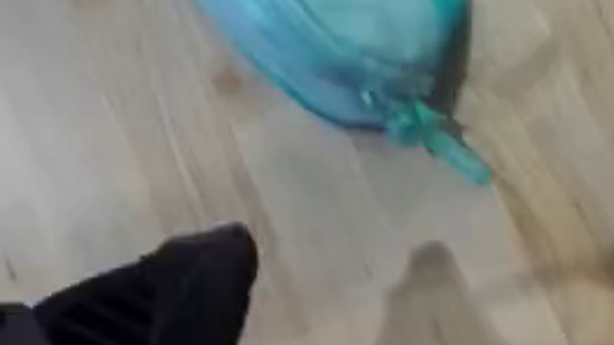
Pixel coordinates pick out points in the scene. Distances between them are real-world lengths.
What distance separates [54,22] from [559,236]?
23.6cm

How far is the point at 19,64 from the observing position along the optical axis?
0.400 metres

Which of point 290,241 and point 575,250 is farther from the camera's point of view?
point 290,241

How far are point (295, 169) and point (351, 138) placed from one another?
0.087 feet

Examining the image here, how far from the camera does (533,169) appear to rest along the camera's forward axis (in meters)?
0.318

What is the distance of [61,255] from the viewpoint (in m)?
0.391

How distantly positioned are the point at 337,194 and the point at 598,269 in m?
0.107

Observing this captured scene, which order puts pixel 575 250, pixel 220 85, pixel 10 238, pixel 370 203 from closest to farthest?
pixel 575 250
pixel 370 203
pixel 220 85
pixel 10 238

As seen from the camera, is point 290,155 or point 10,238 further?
point 10,238

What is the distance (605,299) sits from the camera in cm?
30.7

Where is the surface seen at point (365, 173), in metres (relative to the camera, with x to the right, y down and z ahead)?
(0.024, 0.000, 0.342)

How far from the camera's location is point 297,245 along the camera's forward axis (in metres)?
0.352

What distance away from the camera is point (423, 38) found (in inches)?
11.30

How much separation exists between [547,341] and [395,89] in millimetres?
115

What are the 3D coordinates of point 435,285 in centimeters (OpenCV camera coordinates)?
(5.0, 4.4, 33.1)

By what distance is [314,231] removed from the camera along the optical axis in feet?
1.148

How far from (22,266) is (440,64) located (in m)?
0.211

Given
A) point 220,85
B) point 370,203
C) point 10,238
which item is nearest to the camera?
point 370,203

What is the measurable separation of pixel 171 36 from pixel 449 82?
0.399 ft

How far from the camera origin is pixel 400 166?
337 millimetres

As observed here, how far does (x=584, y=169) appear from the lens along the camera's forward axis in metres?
0.311

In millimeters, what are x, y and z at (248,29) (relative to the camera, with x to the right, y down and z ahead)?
(-18, -47, 288)
